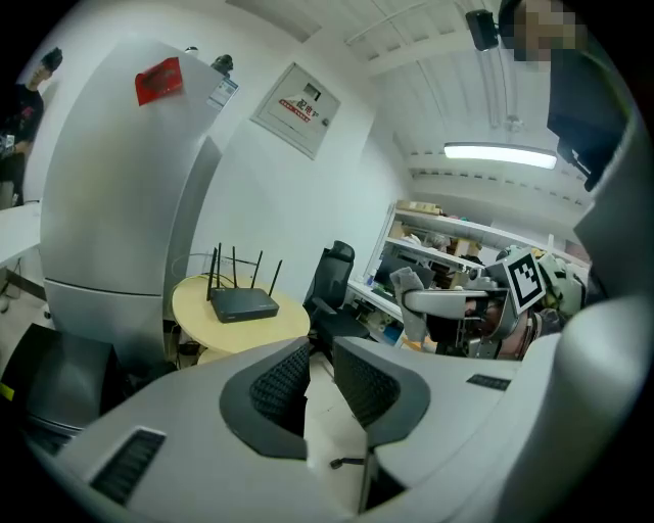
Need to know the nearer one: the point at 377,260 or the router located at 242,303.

The router located at 242,303

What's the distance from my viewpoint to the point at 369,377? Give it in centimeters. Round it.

7 centimeters

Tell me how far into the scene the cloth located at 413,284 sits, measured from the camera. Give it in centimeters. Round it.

19 centimeters

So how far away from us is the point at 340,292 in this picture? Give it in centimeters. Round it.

165 centimeters

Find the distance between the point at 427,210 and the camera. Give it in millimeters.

1785 millimeters

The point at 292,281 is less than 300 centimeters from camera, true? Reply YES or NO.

YES

